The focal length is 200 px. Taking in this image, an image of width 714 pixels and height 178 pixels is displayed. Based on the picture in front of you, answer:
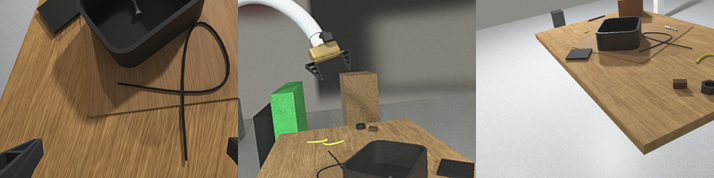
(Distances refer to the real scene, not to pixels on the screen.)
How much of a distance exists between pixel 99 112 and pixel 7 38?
1.490 m

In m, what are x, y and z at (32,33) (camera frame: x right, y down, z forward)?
(-0.200, -0.128, 0.471)

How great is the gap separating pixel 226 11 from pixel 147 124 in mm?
255

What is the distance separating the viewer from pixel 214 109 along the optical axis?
0.344 metres

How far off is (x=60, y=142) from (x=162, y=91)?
21.7cm

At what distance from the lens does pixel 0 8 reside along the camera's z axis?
5.402 ft

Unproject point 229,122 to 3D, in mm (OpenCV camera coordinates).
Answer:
(181, 55, 335)

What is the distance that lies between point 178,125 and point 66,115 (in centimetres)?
21.3

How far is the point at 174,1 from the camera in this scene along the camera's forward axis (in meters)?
0.404

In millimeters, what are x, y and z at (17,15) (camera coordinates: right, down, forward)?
(-792, -579, 1586)

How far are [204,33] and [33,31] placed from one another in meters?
0.370

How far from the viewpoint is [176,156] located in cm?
34.0

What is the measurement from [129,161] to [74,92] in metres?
0.170

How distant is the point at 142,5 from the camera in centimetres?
41.8

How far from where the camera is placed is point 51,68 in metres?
0.437

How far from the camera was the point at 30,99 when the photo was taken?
0.430 m

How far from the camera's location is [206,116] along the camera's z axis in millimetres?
345

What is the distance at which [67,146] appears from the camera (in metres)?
0.386
